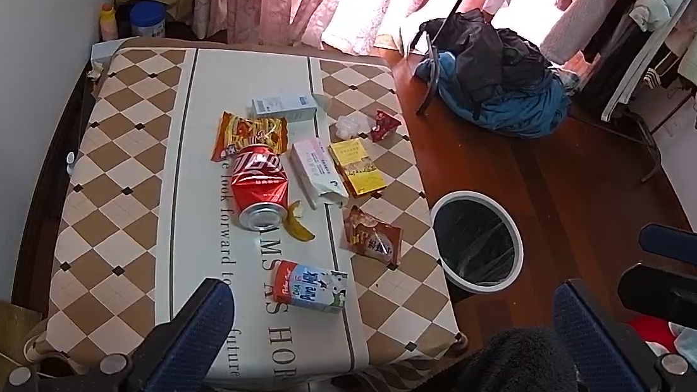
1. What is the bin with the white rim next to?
The bin is next to the table with the checked cloth.
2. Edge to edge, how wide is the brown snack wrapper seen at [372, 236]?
0.056 m.
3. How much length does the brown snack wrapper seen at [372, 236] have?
0.090 m.
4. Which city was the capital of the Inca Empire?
Cusco
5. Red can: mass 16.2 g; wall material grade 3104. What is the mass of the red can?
The red can has a mass of 16.2 g.
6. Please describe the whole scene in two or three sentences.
A table with a brown and white checked cloth holds a dented red can, a banana peel, several small boxes and some snack wrappers. A bin with a white rim and a dark liner stands on the reddish wooden floor beside it. Pink curtains, hanging clothes and a dark bag on a blue item are in the background.
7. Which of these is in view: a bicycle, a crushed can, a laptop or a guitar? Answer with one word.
Can
